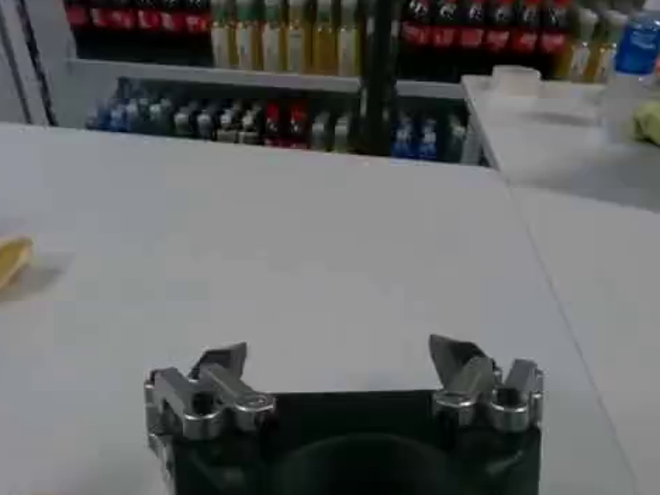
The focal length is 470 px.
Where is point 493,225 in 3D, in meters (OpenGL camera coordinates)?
(0.176, 0.023, -0.503)

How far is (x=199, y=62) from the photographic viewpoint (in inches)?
53.62

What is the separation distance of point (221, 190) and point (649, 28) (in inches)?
28.17

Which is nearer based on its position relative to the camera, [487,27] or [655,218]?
[655,218]

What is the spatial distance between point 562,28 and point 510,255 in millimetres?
1056

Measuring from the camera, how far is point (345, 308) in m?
0.374

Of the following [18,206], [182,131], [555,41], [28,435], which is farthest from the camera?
[182,131]

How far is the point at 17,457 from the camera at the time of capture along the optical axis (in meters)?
0.253

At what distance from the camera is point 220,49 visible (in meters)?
1.336

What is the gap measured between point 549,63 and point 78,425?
139.2 centimetres

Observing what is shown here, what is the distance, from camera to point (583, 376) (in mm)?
324

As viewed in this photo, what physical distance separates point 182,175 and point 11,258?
8.86 inches

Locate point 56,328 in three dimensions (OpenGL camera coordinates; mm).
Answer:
(-202, -60, -340)

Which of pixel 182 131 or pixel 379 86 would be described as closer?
pixel 379 86

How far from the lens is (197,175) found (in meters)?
0.577

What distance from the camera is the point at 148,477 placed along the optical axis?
24.7 cm

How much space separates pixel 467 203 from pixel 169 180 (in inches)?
13.94

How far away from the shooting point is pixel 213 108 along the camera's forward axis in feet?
4.986

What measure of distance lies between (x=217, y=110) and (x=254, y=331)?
130.7 centimetres

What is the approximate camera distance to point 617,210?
0.548 m

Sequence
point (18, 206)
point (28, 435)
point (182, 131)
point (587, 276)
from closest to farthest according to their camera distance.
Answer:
point (28, 435) → point (587, 276) → point (18, 206) → point (182, 131)

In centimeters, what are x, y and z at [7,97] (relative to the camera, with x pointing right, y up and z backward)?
(-148.0, 68.6, -212.3)

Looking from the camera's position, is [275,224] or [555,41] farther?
[555,41]
